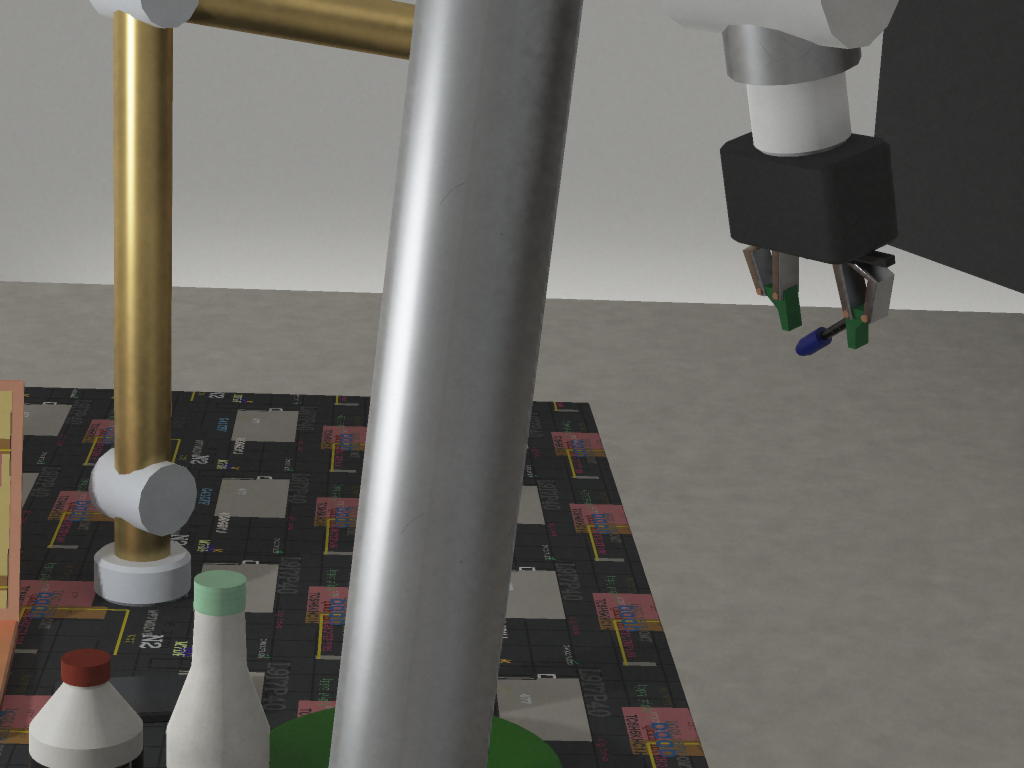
the plug at (x=819, y=338) or the spot at pixel (x=116, y=487) nearer camera:
The plug at (x=819, y=338)
the bottle at (x=86, y=719) z distance from camera:
1.36 m
the spot at pixel (x=526, y=380) distance from lens:
1.09 m
the spot at pixel (x=398, y=53) depth from viewpoint:
1.88 m
the spot at pixel (x=837, y=29) depth from viewpoint:
1.26 m
the spot at pixel (x=399, y=300) camera distance:
1.07 m
sensor-to-spot at pixel (x=9, y=515) distance:
1.80 m
measured distance the bottle at (x=86, y=719) to the plug at (x=819, y=338):
0.51 m
